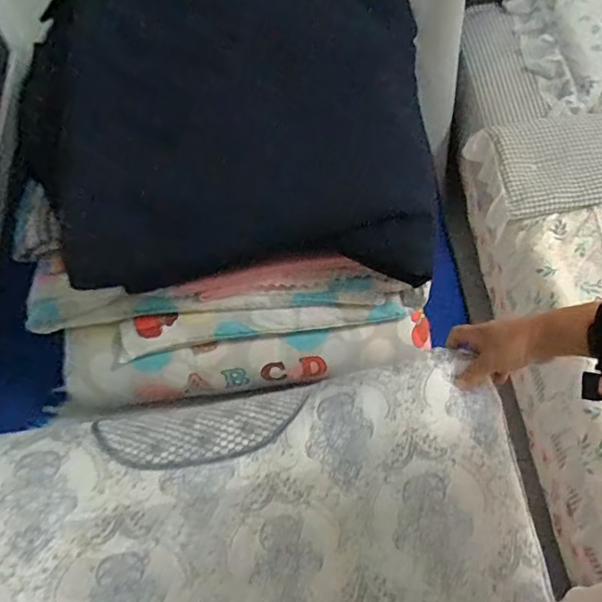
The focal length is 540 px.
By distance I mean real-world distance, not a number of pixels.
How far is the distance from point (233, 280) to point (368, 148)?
0.39 meters

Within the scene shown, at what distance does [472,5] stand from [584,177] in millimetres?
548

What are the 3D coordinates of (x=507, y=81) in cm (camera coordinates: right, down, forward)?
(49.2, -50.7, 125.7)

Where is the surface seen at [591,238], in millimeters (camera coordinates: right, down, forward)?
(574, -123, 989)

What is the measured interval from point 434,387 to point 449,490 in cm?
11.9

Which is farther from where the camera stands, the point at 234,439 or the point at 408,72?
the point at 408,72

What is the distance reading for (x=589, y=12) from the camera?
1.22 metres

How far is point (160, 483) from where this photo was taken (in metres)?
0.59

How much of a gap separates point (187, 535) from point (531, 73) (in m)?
1.22

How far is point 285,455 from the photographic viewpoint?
58.0 cm

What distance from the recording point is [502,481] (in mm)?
496

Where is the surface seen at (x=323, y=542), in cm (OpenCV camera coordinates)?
(2.5, 24.4, 51.8)

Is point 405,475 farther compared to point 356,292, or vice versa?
point 356,292

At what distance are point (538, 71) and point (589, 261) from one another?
20.70 inches

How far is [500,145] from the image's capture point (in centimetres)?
111.5

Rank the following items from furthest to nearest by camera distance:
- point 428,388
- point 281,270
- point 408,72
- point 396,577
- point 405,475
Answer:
point 408,72 > point 281,270 > point 428,388 > point 405,475 > point 396,577

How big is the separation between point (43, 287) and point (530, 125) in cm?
99.9

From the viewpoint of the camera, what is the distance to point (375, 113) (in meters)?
0.92

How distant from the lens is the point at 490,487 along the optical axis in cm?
49.1

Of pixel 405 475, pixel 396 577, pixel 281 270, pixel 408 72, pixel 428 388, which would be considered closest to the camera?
pixel 396 577

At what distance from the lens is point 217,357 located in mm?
717

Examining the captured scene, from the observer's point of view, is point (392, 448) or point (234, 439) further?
point (234, 439)

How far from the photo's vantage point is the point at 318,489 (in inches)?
21.51
